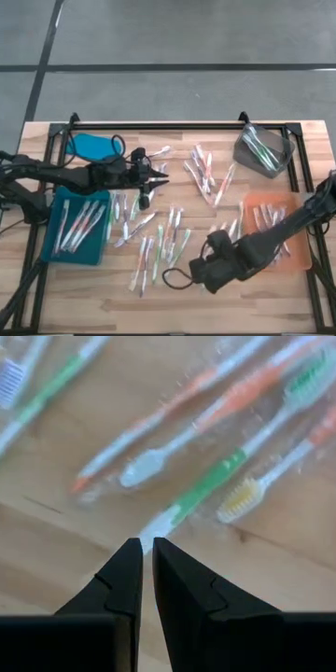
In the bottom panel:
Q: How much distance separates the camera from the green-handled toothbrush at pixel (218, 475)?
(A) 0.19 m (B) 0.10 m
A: A
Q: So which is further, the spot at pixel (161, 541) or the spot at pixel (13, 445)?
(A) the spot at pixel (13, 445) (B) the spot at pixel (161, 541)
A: A
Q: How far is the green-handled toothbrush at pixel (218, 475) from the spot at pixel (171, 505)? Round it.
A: 0.04 m
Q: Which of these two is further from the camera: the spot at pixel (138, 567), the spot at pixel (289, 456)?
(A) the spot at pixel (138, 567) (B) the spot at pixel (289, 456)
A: B
